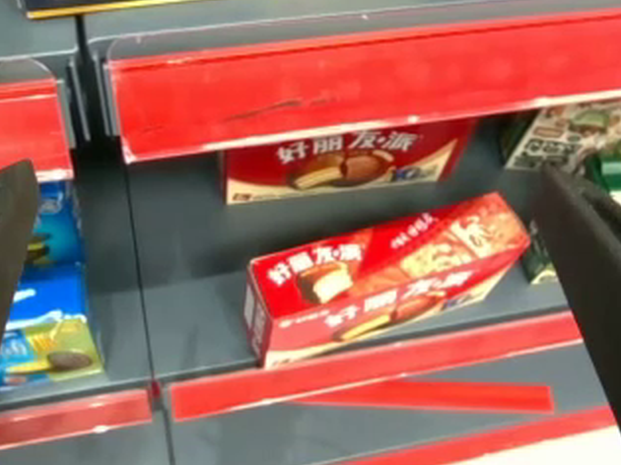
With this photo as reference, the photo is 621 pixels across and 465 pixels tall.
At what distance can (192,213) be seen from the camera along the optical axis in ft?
2.111

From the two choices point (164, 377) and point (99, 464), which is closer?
point (164, 377)

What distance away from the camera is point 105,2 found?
0.231m

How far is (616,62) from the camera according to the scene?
28.7 cm

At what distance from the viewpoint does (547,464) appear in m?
1.093

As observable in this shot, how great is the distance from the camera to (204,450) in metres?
0.863

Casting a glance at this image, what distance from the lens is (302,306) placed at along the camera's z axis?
0.506m

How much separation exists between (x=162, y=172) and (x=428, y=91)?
444 millimetres

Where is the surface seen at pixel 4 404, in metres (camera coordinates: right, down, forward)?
(-0.262, 0.148, 0.524)

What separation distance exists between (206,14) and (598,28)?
0.163 m

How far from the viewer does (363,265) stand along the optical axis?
0.529m

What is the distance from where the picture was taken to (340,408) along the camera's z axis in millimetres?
916

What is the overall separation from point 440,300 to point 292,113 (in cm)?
37.4

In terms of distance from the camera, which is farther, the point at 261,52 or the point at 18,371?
the point at 18,371

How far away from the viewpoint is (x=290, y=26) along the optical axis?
0.793 ft

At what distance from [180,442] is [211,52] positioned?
731 millimetres

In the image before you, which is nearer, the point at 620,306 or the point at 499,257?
the point at 620,306

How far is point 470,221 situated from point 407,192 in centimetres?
13.6

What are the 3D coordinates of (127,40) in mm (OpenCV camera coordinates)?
(-68, -71, 228)

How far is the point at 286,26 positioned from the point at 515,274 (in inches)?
18.53

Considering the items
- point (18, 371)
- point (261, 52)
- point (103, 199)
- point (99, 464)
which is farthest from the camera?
point (99, 464)

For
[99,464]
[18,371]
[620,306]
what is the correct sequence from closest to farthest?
[620,306], [18,371], [99,464]

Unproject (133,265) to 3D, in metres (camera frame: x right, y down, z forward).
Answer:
(-0.174, 0.032, 0.609)
